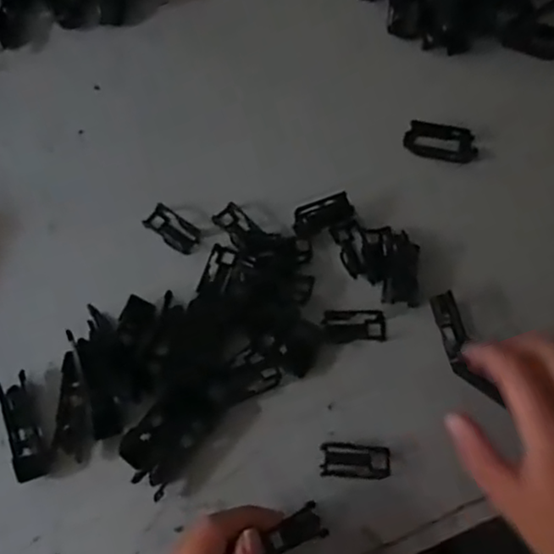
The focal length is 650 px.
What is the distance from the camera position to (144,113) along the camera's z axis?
49.4 cm

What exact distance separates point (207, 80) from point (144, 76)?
4.9cm

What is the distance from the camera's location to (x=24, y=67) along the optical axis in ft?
1.651

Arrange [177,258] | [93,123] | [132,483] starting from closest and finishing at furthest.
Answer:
[132,483] < [177,258] < [93,123]

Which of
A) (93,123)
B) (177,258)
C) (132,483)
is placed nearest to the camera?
(132,483)

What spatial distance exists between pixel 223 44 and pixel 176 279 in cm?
20.3

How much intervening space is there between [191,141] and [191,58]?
0.073 metres

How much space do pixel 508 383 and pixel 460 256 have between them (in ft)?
0.396

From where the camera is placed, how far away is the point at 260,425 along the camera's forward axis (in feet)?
1.301

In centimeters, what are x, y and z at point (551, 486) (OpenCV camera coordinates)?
(13.3, 10.2, 32.0)

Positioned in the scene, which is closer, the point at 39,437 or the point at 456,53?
the point at 39,437

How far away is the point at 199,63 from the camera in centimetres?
51.2

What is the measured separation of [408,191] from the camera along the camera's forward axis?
0.463 m

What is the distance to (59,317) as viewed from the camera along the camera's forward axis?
41.9cm

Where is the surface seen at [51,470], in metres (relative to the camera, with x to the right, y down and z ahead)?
(-0.136, 0.117, 0.381)

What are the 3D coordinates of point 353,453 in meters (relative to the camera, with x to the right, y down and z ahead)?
(0.045, 0.104, 0.383)

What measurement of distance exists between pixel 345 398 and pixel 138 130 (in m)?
0.250

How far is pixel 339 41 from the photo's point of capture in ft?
1.687

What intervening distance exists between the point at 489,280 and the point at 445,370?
6.7 centimetres

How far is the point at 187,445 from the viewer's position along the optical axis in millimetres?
390

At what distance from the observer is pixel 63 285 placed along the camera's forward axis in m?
0.431

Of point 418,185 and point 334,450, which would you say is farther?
point 418,185

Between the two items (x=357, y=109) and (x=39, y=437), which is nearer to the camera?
(x=39, y=437)
